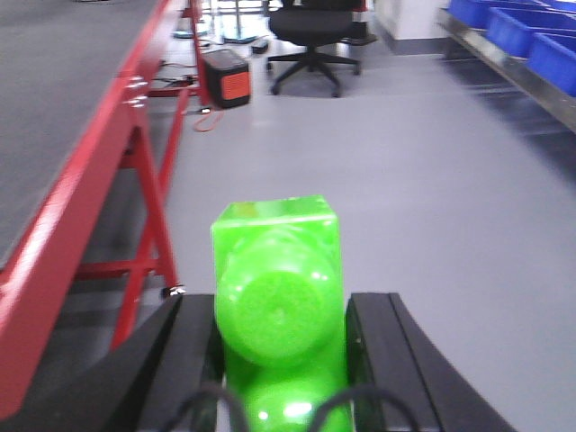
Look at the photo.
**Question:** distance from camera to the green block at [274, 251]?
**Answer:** Roughly 0.100 m.

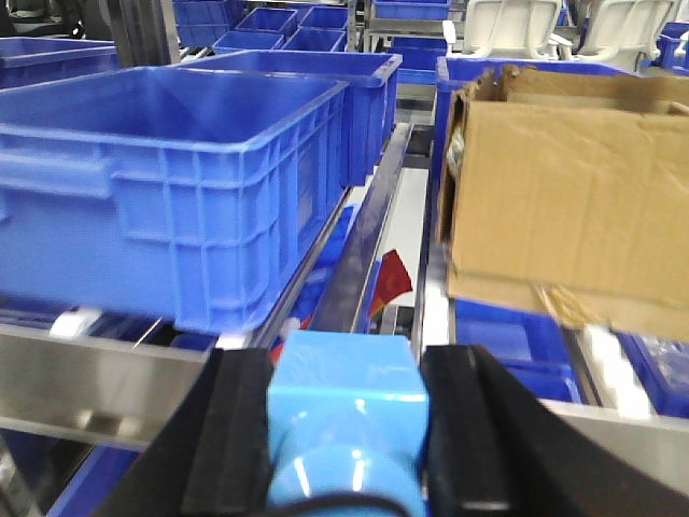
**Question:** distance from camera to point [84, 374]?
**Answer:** Roughly 0.421 m.

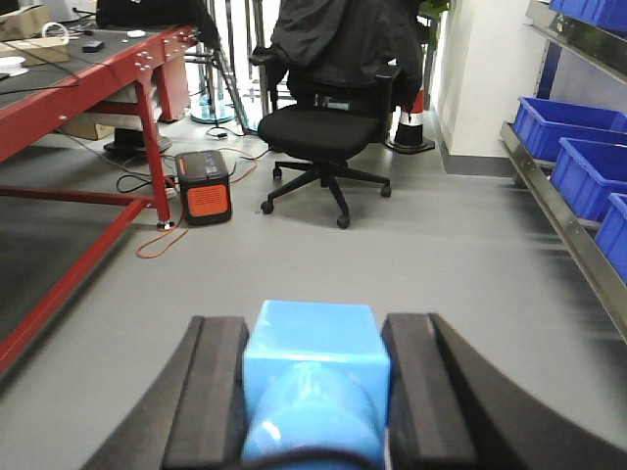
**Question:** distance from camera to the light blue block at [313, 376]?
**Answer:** Roughly 0.094 m.

